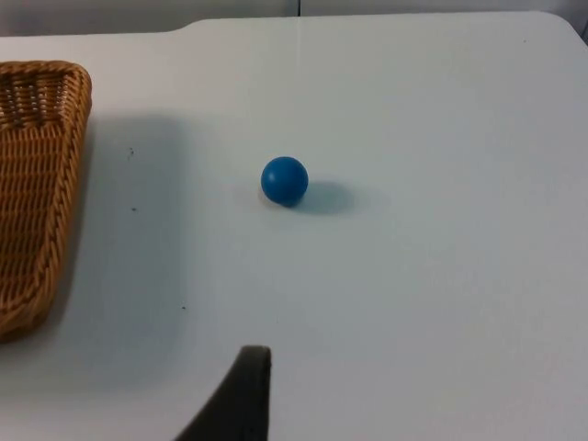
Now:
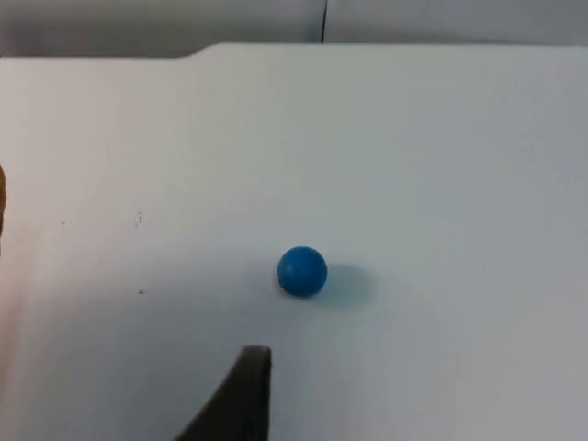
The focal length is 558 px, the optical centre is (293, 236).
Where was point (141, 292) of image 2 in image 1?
[133, 209]
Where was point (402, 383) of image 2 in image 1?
[388, 268]
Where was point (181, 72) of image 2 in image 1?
[167, 46]
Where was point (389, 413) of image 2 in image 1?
[377, 292]
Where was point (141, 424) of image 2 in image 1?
[136, 311]
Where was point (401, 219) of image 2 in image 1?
[376, 145]
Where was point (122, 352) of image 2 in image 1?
[116, 255]
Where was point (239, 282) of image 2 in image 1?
[227, 197]
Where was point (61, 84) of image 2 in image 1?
[56, 58]
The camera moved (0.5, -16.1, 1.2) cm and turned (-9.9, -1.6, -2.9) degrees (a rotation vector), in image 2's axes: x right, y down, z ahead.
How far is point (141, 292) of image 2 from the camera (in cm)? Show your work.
Match in image 1: (133, 209)
Lens distortion: small
Corrected for the turn = (133, 209) rotated by (9.9, 1.6, 2.9) degrees = (150, 103)
Parallax in y = 103 - 292 = -189 px
Pixels from centre = 103 - 236 = -133 px
Depth = (focal length * move down - pixels from centre * move ahead) / parallax = (558 * (-16.1) - (-133) * 1.2) / (-189) = (-8983.8 - (-159.6)) / (-189) = -8824.2 / (-189) = 46.7 cm
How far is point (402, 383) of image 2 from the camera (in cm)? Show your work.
Match in image 1: (388, 268)
Lens distortion: small
Corrected for the turn = (388, 268) rotated by (9.9, 1.6, 2.9) degrees = (405, 176)
Parallax in y = 176 - 383 = -207 px
Pixels from centre = 176 - 236 = -60 px
Depth = (focal length * move down - pixels from centre * move ahead) / parallax = (558 * (-16.1) - (-60) * 1.2) / (-207) = (-8983.8 - (-72)) / (-207) = -8911.8 / (-207) = 43.1 cm
